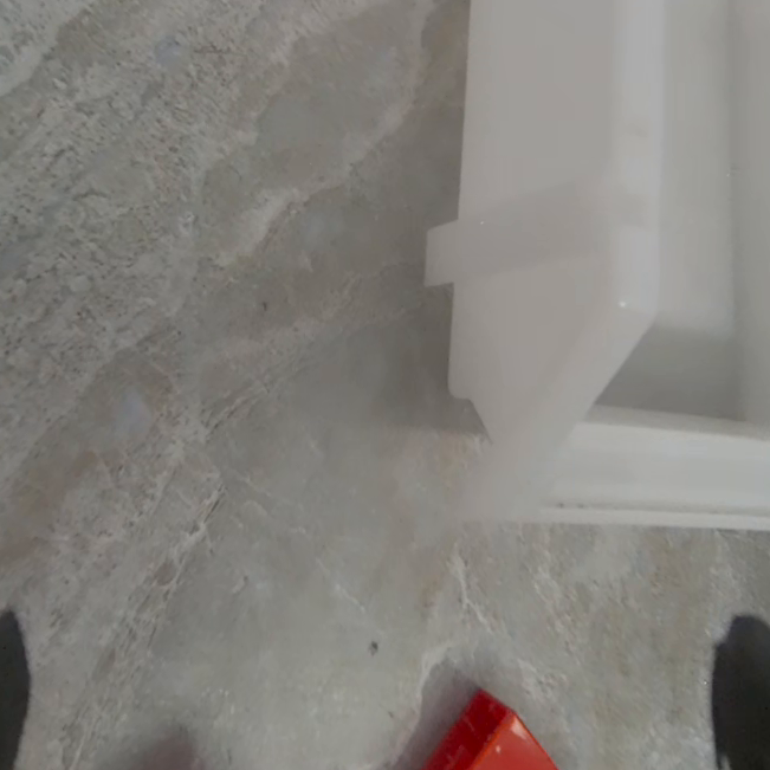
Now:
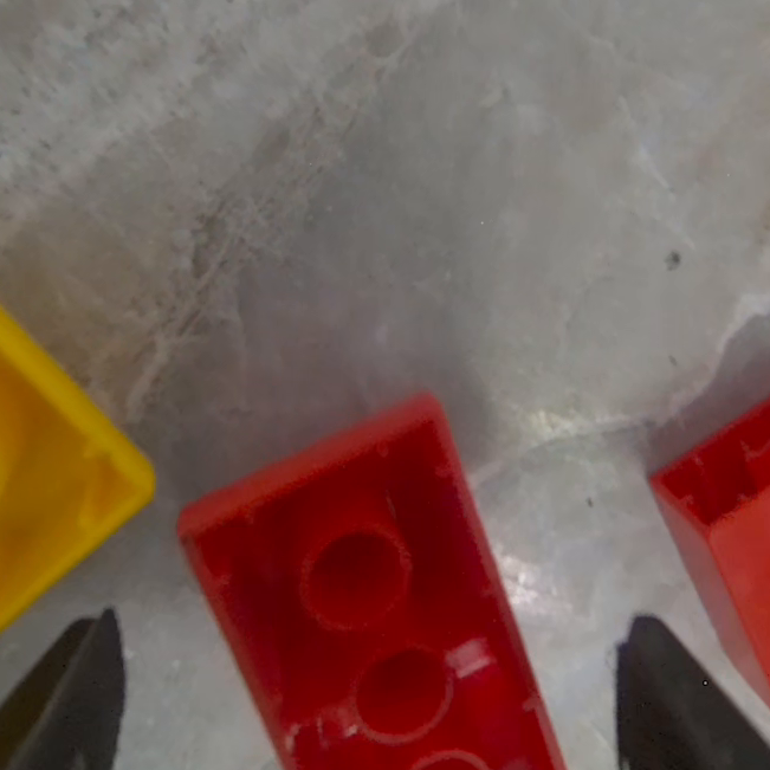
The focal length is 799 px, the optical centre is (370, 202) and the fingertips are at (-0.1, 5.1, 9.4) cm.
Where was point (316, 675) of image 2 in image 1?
out of view
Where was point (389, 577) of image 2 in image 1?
out of view
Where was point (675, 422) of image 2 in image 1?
[403, 757]
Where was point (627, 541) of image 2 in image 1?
out of view
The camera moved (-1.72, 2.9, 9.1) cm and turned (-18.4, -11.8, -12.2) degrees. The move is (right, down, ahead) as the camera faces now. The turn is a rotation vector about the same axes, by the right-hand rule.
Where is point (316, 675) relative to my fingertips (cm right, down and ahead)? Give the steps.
In image 1: out of view, so can't triangulate
Estimated depth ≈ 9.9 cm
Right of the camera ≈ -0.7 cm
Down from the camera ≈ 5.5 cm
From the fingertips = (right, down, depth) − fingertips = (-0.7, 5.5, 9.9) − (-0.1, 5.1, 9.4) = (-0.6, 0.4, 0.5) cm
Between the fingers? yes
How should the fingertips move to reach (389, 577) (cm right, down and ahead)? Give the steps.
In image 1: out of view, so can't triangulate
Estimated depth ≈ 9.7 cm
Right of the camera ≈ 0.2 cm
Down from the camera ≈ 4.2 cm
From the fingertips = (right, down, depth) − fingertips = (0.2, 4.2, 9.7) − (-0.1, 5.1, 9.4) = (0.3, -0.9, 0.3) cm
Between the fingers? maybe
